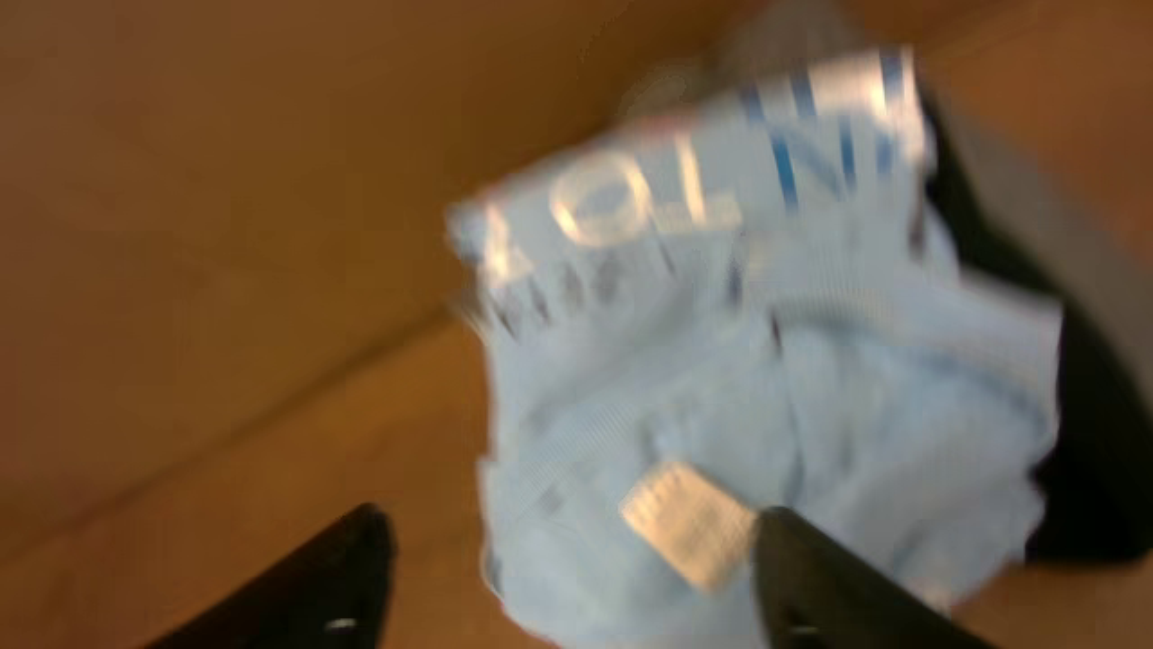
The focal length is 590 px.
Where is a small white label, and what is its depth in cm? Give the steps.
Location: (687, 516)
Endpoints: (645, 478), (738, 563)
Size in the image = sqrt((738 - 645)^2 + (563 - 478)^2) = 126 px
Real size ≈ 4.1 cm
Depth = focal length * real size / size in the image = 590 * 4.1 / 126 = 19.2 cm
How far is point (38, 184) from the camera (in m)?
0.272
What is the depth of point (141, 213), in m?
0.305
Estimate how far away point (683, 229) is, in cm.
23.4
